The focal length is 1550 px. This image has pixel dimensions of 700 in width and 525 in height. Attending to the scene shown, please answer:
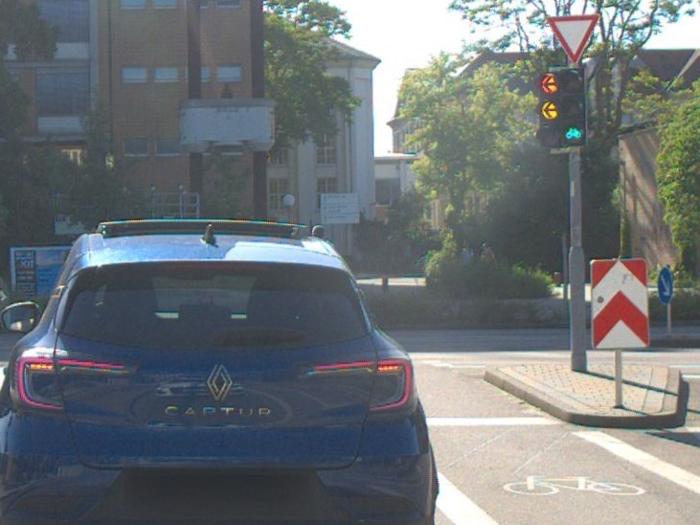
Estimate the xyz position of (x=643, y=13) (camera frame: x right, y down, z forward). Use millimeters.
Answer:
(12467, -10119, 67145)

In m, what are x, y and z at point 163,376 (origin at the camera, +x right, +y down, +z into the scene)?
(-0.68, 0.40, 5.63)

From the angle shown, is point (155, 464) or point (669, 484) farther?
point (669, 484)

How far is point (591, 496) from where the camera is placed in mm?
9724

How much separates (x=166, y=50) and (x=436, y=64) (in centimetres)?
1392

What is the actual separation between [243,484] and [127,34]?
74.7 meters

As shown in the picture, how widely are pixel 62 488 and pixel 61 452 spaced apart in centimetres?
12

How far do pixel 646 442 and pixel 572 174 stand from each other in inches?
1082

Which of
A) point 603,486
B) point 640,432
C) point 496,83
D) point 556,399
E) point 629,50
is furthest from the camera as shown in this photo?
point 496,83

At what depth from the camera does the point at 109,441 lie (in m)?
5.60

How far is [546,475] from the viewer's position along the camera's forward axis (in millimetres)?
10517

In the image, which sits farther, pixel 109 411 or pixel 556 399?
pixel 556 399

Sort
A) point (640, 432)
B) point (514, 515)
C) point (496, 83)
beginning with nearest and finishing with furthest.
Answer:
1. point (514, 515)
2. point (640, 432)
3. point (496, 83)

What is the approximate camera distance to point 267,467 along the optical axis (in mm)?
5643

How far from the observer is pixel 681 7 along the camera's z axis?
7090 cm

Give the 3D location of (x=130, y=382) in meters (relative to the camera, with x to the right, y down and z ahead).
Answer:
(-0.81, 0.42, 5.64)

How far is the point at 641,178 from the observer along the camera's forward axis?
6278 centimetres

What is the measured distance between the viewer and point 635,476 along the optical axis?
34.5 feet

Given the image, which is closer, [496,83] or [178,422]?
[178,422]

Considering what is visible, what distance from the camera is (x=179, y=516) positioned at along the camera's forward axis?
5.61 meters

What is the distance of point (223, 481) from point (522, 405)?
9.59m

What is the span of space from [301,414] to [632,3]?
208 ft

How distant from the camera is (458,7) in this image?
2722 inches
